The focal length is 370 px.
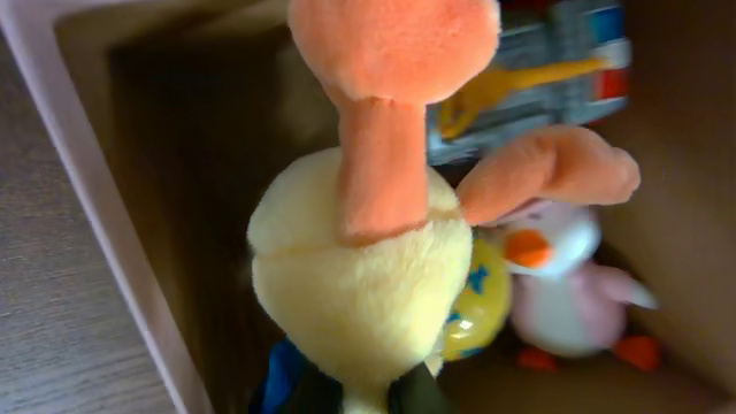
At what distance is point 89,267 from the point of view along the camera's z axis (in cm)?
16.5

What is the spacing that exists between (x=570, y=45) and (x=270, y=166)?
5.07 inches

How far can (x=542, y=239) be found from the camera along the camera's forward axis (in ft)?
0.514

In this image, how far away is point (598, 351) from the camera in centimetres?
18.9

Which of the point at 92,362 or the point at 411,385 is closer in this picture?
the point at 411,385

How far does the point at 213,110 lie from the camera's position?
0.163 meters

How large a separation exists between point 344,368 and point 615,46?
129 millimetres

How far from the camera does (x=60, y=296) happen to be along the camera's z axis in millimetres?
163

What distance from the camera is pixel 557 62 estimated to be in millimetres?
120

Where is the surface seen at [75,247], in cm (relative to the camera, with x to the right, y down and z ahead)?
(-12.9, 1.7, 16.2)

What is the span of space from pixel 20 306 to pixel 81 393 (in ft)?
0.161

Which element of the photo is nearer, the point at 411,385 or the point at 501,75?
the point at 411,385

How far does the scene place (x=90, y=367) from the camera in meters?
0.172

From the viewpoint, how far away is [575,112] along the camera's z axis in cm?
12.5

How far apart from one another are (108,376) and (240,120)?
13.6 centimetres

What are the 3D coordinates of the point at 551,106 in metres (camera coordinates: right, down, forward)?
(0.060, -0.034, 0.123)

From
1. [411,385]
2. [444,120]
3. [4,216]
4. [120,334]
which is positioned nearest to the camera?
[411,385]
